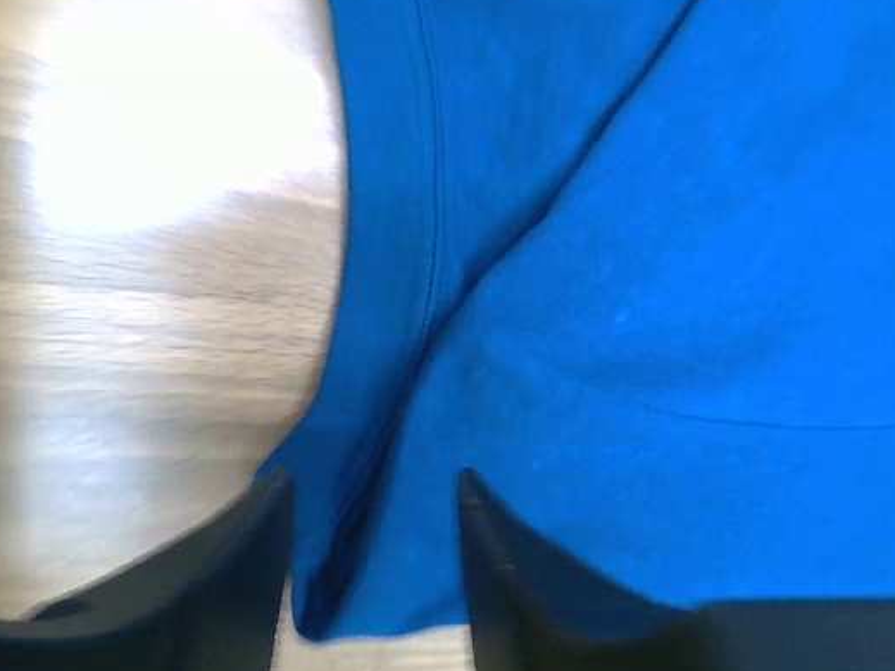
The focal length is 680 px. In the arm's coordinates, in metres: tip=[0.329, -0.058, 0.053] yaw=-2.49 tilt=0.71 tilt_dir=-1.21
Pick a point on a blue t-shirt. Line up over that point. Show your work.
Blue t-shirt: pixel (645, 285)
Where the gripper would land: (343, 439)
Offset right in the image ~ 0.087 m
Offset up in the image ~ 0.041 m
Image right, in the arm's axes = (cos(yaw), sin(yaw)) = (cos(-2.49), sin(-2.49)) = (-0.795, -0.606)
Image up, in the arm's axes = (-sin(yaw), cos(yaw)) = (0.606, -0.795)
Move = offset right * image right + offset up * image up = 0.087 * (-0.795, -0.606) + 0.041 * (0.606, -0.795) = (-0.044, -0.085) m
New position = tip + move = (0.329, -0.058) + (-0.044, -0.085) = (0.285, -0.143) m
Distance to move = sqrt((-0.044)**2 + (-0.085)**2) = 0.096 m
Lined up to begin with (within 0.02 m)? 0.096 >= 0.02, so no
